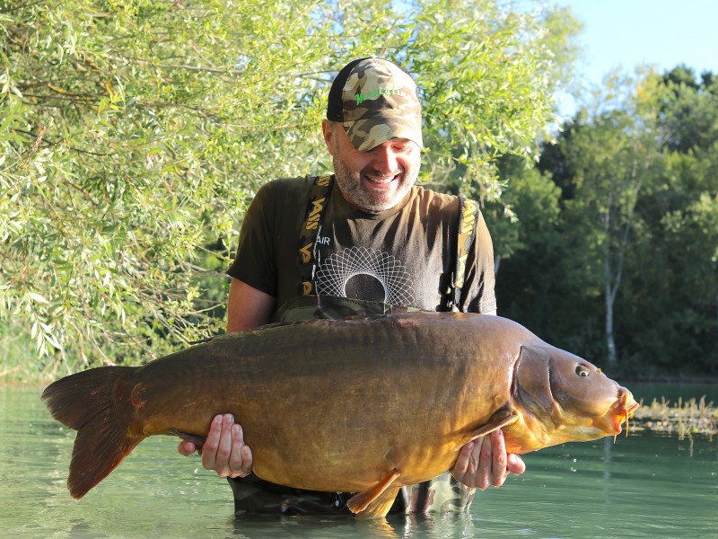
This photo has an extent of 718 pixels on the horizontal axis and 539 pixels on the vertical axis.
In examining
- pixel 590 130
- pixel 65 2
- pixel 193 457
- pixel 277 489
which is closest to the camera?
pixel 277 489

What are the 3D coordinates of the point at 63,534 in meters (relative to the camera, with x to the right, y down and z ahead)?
(-1.16, 1.04, 4.03)

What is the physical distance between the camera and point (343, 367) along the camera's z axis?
3.34 metres

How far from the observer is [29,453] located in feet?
25.3

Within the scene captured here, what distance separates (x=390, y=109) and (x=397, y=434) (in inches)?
46.1

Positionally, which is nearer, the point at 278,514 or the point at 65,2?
the point at 278,514

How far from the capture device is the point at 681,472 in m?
7.76

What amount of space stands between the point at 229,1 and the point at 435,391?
16.8 feet

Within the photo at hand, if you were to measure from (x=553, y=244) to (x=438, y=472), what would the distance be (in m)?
38.9

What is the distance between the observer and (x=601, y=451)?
31.9 feet

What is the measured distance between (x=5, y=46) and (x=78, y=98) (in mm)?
698

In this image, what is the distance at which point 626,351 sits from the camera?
136 ft

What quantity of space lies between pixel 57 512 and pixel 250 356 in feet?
5.93

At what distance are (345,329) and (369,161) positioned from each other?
2.15ft

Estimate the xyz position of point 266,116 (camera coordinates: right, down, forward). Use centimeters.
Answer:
(-71, -117, 787)

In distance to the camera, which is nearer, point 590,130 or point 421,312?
point 421,312

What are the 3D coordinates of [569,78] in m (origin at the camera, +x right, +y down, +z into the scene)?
(7.99, -7.24, 39.24)

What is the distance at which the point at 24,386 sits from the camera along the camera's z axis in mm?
16274

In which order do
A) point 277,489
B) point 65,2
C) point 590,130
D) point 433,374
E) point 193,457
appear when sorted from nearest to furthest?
point 433,374
point 277,489
point 65,2
point 193,457
point 590,130

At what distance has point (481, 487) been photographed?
132 inches

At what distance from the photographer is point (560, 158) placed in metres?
45.6

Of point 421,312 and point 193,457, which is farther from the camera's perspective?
point 193,457

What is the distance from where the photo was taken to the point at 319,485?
3421mm
